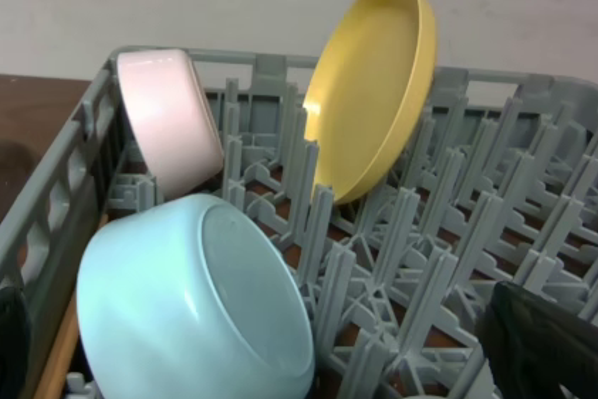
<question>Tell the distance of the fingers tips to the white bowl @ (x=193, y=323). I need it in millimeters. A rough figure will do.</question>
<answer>75</answer>
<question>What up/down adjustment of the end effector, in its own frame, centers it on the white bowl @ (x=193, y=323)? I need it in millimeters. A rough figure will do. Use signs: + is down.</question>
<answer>50</answer>
